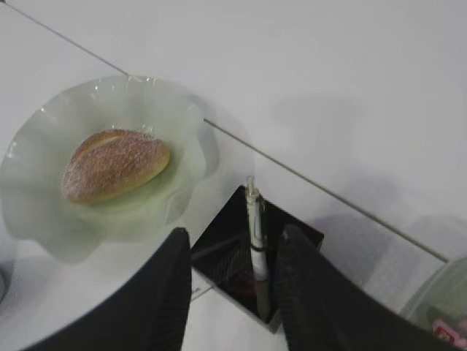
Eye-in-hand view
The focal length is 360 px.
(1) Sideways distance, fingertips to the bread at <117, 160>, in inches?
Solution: About 4.2 in left, I think.
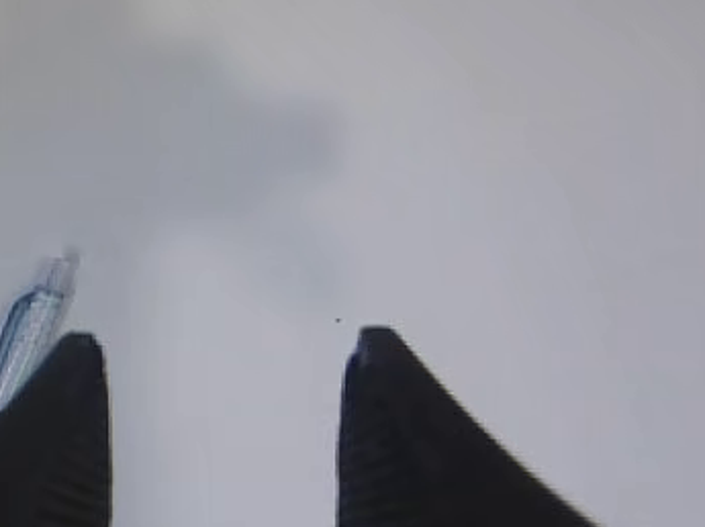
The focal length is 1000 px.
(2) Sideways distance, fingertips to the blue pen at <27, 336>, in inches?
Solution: About 2.5 in left, I think.
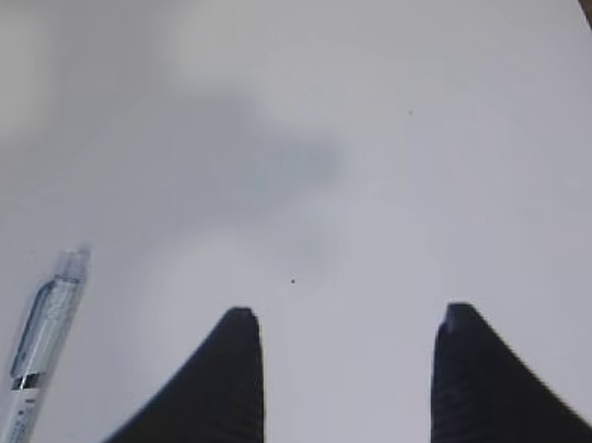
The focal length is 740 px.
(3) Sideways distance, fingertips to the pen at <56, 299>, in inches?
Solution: About 5.0 in left, I think.
